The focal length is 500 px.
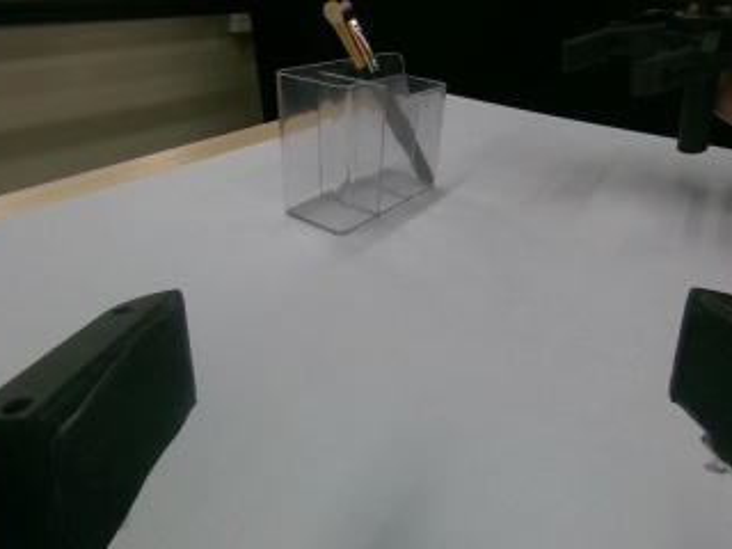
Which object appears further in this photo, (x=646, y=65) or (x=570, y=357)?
(x=646, y=65)

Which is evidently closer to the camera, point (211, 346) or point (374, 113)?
point (211, 346)

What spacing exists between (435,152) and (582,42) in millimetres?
150

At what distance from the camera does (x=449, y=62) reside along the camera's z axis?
97.9 centimetres

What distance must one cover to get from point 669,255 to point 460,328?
184 mm

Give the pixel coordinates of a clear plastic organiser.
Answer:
[362, 142]

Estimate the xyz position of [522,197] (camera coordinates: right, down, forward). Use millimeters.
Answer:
(132, -65, 414)

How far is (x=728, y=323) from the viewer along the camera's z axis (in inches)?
3.31

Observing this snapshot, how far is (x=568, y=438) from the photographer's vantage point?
20.4 cm

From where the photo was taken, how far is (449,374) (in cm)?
23.4

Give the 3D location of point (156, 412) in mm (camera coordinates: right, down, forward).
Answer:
(-31, 20, 73)

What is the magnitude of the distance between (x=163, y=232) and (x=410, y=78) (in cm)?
22.3

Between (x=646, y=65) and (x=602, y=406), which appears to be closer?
(x=602, y=406)

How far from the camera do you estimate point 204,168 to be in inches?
17.28

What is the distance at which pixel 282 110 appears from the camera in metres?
0.328

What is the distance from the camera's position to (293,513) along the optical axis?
0.566 feet

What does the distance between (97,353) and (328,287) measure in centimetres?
23.1

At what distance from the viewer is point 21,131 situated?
1.302 metres
